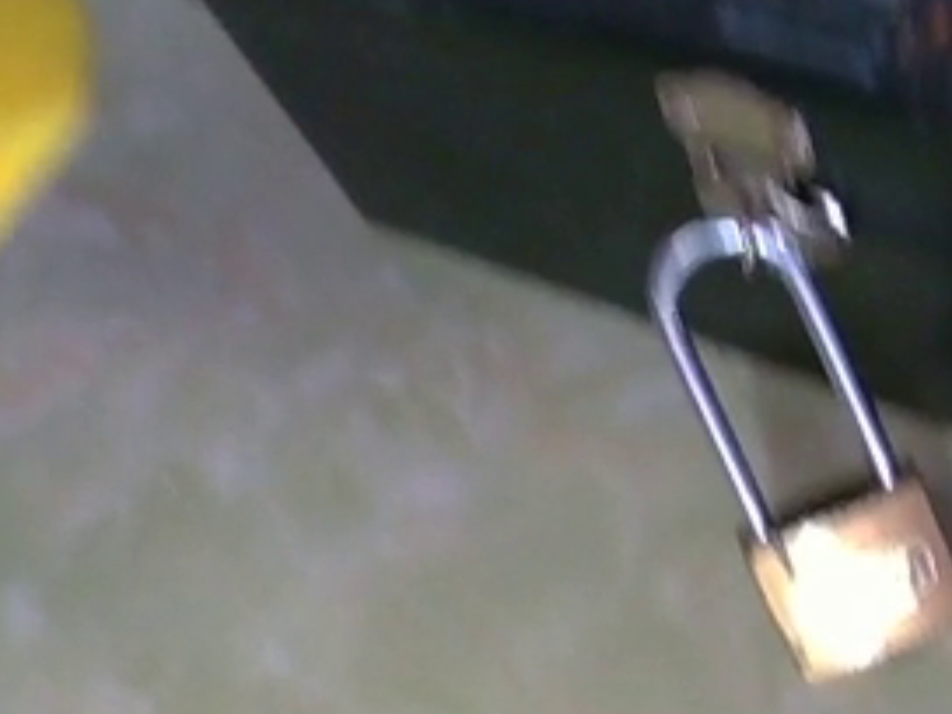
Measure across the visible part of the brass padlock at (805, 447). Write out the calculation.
Actual span ≈ 7.4 cm
Edges: (714, 217), (889, 656)
Apparent span = √((889 − 714)² + (656 − 217)²) = 473 px
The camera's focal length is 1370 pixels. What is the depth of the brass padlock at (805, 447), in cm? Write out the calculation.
Distance from the camera = focal length × actual span / apparent span = 1370 × 7.4 / 473 = 21.4 cm
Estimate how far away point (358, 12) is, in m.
0.204
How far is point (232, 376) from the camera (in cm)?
28.6
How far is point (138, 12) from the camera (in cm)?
34.3
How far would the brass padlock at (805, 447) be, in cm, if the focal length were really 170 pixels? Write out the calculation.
Distance from the camera = focal length × actual span / apparent span = 170 × 7.4 / 473 = 2.7 cm
